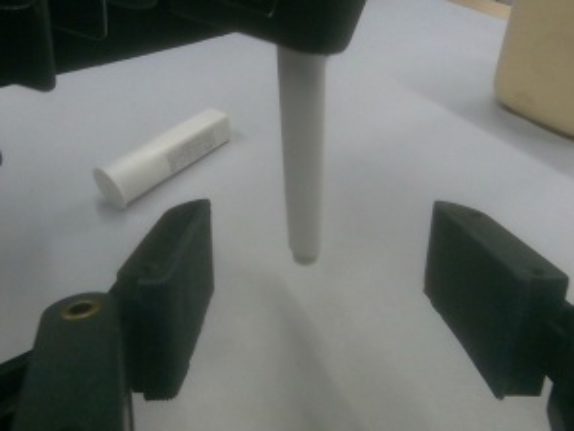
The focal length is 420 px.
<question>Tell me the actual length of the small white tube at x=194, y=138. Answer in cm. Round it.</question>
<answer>~9 centimeters.</answer>
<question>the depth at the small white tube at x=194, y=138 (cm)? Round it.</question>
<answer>~26 centimeters.</answer>
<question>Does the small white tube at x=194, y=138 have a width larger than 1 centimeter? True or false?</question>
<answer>True.</answer>
